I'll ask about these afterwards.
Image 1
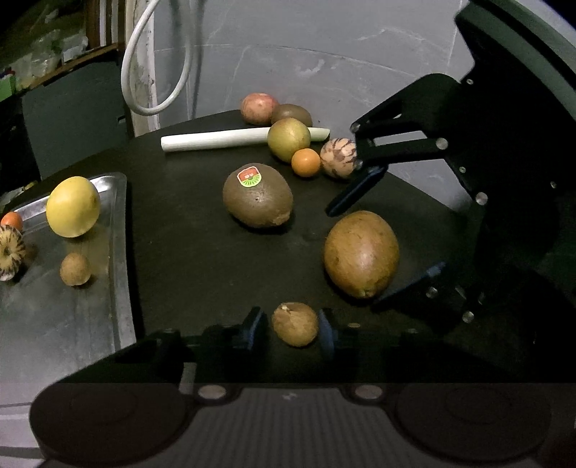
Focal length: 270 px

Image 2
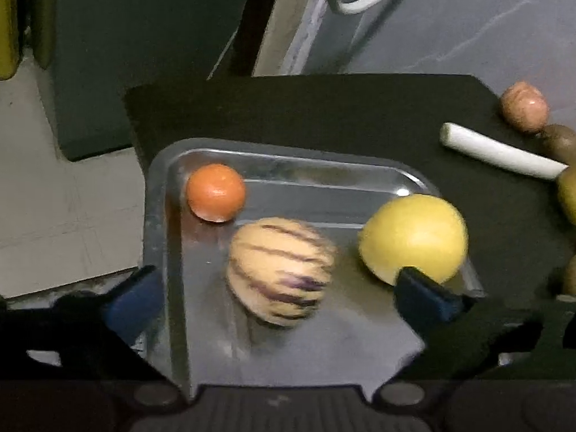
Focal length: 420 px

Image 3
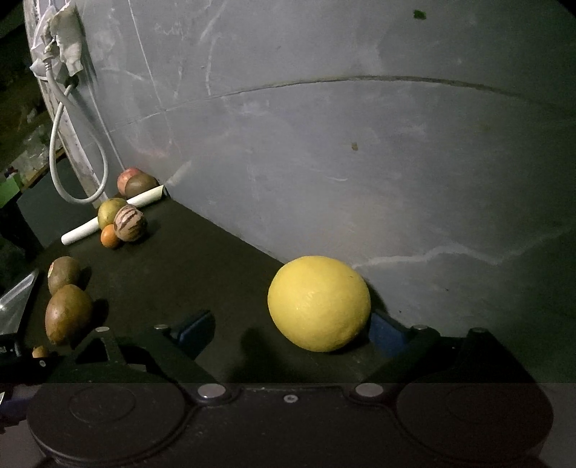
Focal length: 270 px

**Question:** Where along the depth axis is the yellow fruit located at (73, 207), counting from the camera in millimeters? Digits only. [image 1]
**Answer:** 175

